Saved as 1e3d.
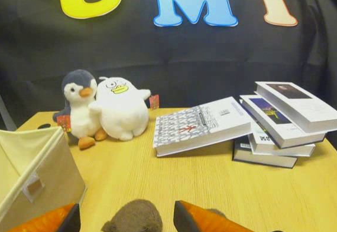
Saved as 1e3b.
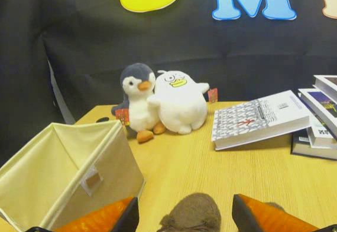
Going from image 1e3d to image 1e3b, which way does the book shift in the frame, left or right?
right
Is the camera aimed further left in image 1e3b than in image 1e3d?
yes
